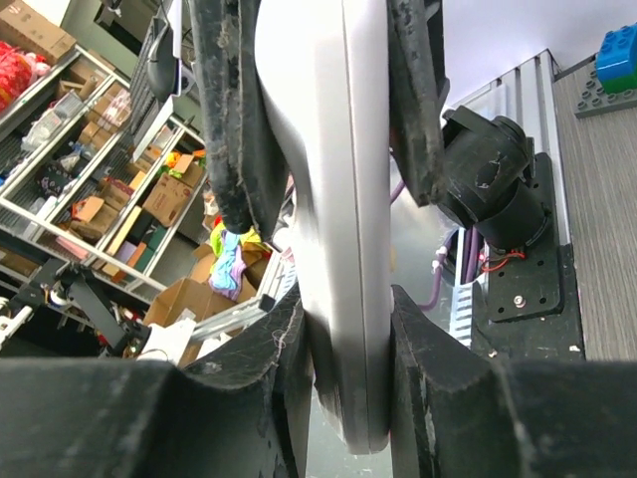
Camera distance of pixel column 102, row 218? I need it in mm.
3560 mm.
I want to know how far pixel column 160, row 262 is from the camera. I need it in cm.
383.8 cm.
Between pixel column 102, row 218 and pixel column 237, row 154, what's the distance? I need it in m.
3.870 m.
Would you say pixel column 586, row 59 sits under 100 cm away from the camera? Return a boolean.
True
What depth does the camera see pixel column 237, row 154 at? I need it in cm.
7.8 cm.
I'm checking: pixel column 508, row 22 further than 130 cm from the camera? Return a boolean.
False
